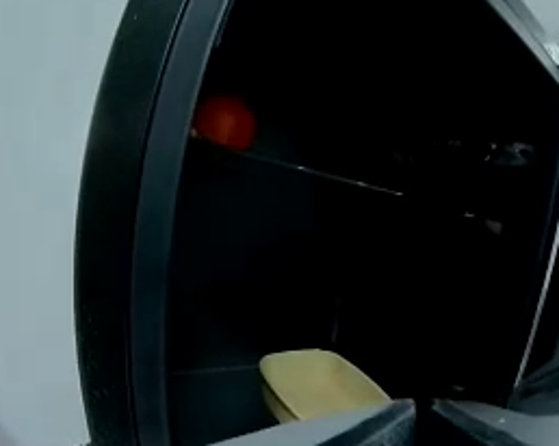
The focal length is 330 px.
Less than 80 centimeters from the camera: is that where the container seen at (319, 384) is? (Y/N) Y
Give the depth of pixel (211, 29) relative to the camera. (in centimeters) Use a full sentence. The z-distance from the camera to pixel (211, 29) is 12.3 centimeters.
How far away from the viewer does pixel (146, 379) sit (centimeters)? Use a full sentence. The range from the camera to pixel (146, 379) is 13.4 centimeters.
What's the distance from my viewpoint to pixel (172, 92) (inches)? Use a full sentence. Pixel (172, 92) is at a depth of 4.8 inches.
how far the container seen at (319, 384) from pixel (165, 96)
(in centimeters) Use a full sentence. The container seen at (319, 384) and pixel (165, 96) are 36.9 centimeters apart.
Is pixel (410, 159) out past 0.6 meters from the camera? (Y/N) N
